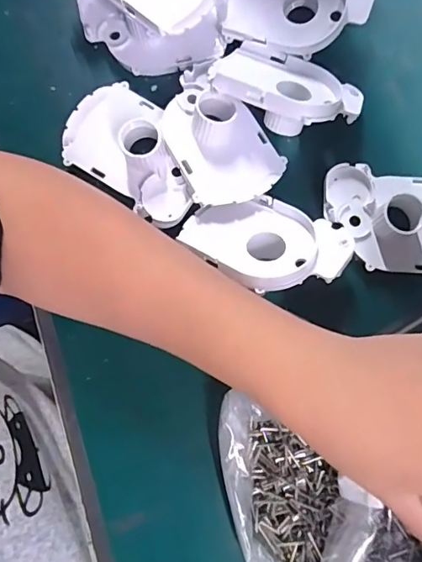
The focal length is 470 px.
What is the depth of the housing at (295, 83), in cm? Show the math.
Opposite edges: (230, 53), (349, 123)
True span ≈ 9.2 cm
Span in the image = √((349 - 230)² + (123 - 53)²) = 138 px
Depth = focal length · true span / span in the image = 470 · 9.2 / 138 = 31.3 cm
